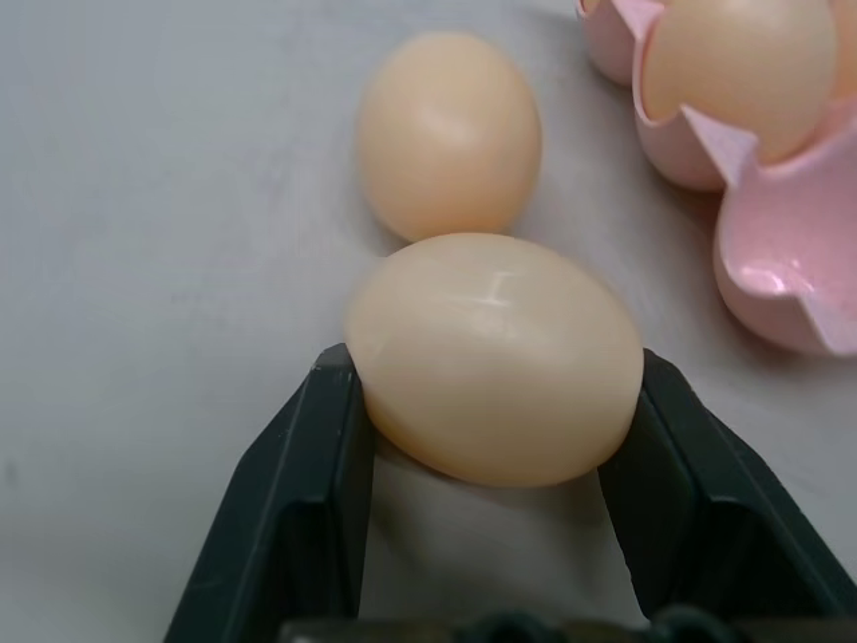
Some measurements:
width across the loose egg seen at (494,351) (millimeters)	46
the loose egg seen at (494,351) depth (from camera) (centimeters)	7.3
